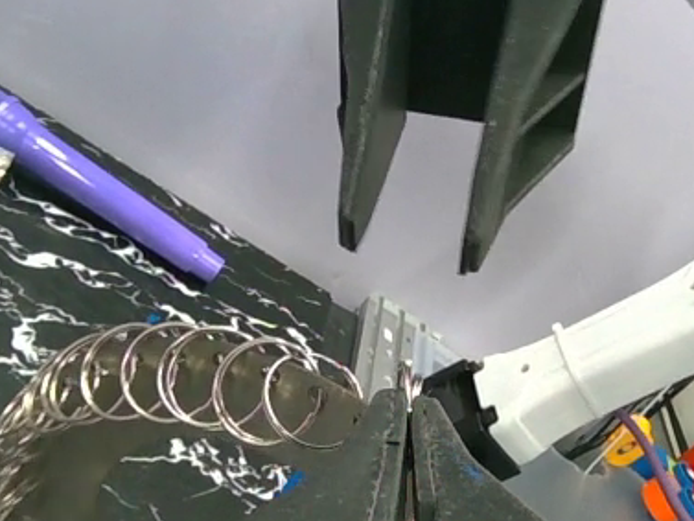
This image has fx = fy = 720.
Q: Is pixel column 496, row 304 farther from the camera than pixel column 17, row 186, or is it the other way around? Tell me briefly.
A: Farther: pixel column 496, row 304
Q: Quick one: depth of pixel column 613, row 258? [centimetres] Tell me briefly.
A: Close to 73.2 centimeters.
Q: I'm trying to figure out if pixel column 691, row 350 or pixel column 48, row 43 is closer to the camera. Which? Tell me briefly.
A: I'd say pixel column 691, row 350.
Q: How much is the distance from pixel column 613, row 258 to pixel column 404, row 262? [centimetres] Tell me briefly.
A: roughly 22.0 centimeters
